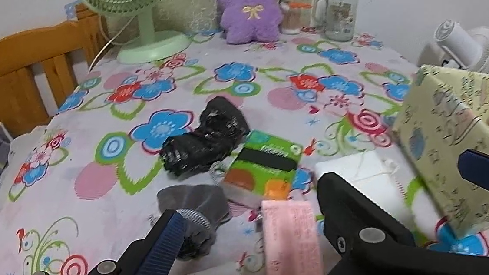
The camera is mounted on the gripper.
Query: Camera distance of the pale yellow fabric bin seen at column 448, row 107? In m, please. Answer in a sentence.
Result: The distance between the lens and the pale yellow fabric bin seen at column 448, row 107 is 0.205 meters.
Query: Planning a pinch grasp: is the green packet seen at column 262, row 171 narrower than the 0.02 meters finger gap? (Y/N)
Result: N
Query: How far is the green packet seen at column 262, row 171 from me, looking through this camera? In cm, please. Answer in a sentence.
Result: Looking through the camera, the green packet seen at column 262, row 171 is about 22.7 centimeters away.
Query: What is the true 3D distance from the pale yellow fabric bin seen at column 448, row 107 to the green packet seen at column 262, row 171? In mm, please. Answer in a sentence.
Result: The pale yellow fabric bin seen at column 448, row 107 and the green packet seen at column 262, row 171 are 179 millimeters apart.
